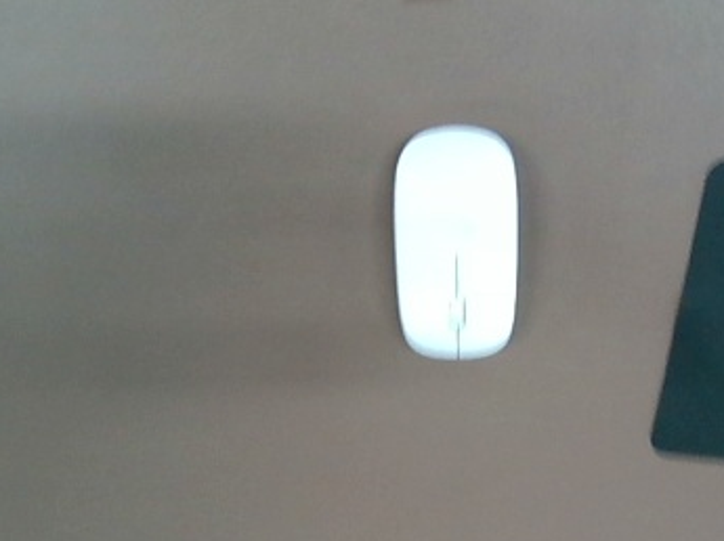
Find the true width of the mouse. 61 mm
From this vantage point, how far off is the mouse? 394 mm
